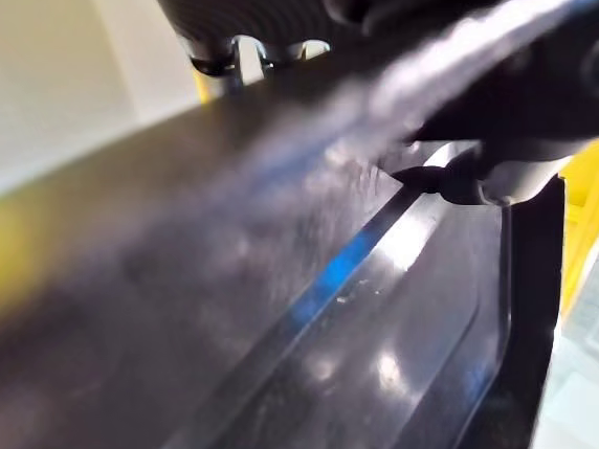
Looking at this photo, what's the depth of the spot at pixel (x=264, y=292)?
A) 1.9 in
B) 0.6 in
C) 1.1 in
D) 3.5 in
D
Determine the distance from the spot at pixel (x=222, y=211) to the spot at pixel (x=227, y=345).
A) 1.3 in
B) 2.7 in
A
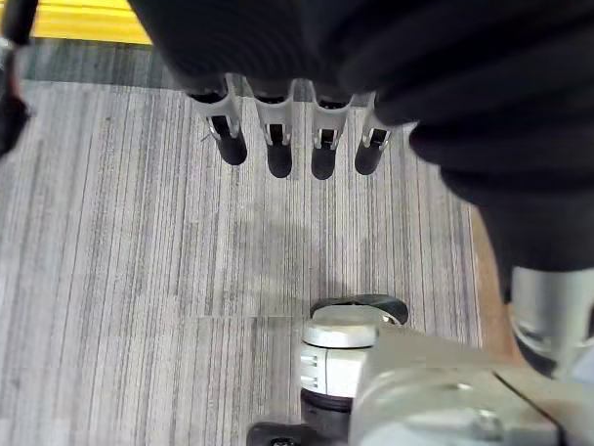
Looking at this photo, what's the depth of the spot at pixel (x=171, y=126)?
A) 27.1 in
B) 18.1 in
A
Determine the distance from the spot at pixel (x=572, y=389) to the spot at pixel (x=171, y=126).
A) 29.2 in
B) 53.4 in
A
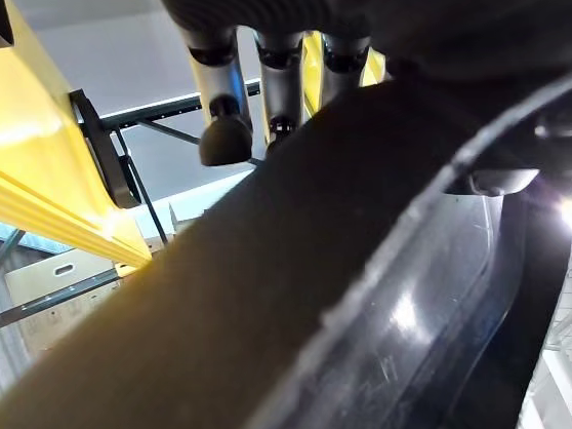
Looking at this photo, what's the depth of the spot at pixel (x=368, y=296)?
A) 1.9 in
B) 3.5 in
B
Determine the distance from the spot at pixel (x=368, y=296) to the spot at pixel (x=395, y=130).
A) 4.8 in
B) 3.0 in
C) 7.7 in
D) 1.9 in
D
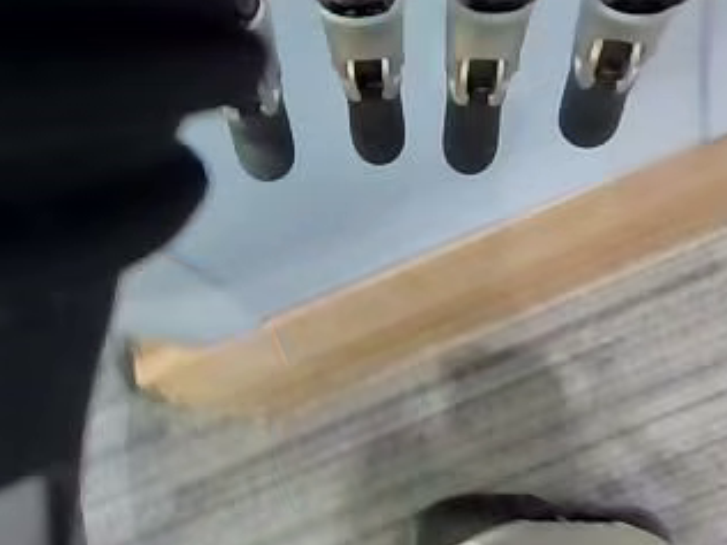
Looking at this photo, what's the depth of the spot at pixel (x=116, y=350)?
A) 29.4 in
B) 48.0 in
A
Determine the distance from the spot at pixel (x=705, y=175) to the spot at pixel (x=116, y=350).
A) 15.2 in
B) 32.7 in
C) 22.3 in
C
